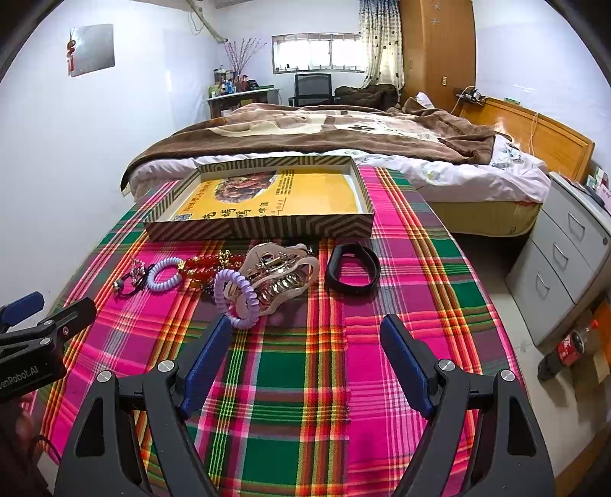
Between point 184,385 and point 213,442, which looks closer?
point 184,385

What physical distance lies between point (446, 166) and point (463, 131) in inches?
29.24

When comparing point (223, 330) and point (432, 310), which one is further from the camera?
point (432, 310)

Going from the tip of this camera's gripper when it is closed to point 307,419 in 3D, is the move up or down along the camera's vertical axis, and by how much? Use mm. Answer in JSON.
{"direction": "down", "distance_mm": 78}

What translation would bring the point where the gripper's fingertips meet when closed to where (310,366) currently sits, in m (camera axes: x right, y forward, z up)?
(0.004, 0.041, -0.049)

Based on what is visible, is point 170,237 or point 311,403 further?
point 170,237

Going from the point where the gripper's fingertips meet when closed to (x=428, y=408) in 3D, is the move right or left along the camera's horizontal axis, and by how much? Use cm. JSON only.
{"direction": "right", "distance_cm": 4.0}

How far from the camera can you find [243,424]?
13.4 centimetres

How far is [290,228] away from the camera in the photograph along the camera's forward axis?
0.926 feet

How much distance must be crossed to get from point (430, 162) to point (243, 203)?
0.69m

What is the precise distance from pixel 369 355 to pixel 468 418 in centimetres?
10.6

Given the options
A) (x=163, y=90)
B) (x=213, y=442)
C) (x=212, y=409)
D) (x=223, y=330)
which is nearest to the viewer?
(x=223, y=330)

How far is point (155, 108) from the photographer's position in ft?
4.42

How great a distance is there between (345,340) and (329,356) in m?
0.02

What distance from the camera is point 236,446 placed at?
0.12 meters

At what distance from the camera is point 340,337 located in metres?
0.19

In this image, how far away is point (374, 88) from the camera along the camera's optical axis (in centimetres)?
201.7

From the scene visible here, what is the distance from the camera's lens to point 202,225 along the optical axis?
28.2 centimetres

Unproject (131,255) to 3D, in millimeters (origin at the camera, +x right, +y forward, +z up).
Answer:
(-260, 286, 3)

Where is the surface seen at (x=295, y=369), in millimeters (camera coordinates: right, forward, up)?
(-6, 169, -87)

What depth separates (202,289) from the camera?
225 millimetres

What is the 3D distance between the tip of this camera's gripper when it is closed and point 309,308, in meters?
0.09

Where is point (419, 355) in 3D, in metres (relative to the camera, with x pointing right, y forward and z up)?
(0.044, 0.077, -0.038)

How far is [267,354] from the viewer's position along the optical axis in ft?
0.59

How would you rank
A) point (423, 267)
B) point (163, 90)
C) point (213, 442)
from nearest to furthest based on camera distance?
point (213, 442) < point (423, 267) < point (163, 90)

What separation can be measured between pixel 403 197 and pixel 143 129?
1884mm

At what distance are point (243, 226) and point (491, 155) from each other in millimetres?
1228
